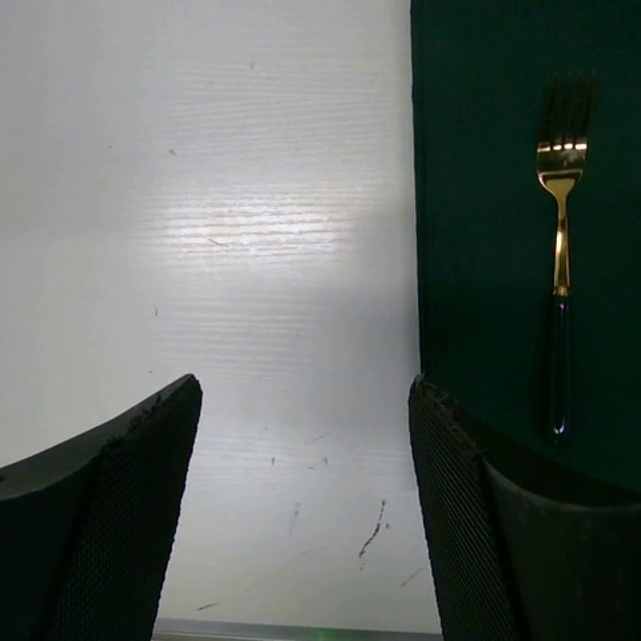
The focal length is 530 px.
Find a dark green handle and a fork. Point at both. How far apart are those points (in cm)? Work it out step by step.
Dark green handle: at (560, 314), depth ~ 27.9 cm
Fork: at (564, 140), depth ~ 26.5 cm
Offset across the image ~ 8.8 cm
Depth offset = 27.9 - 26.5 = 1.4 cm
Straight-line distance = sqrt(offset across the image**2 + depth offset**2) = sqrt(8.8**2 + 1.4**2) = 8.9 cm
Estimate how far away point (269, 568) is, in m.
0.33
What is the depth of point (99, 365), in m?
0.32
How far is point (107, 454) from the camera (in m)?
0.09
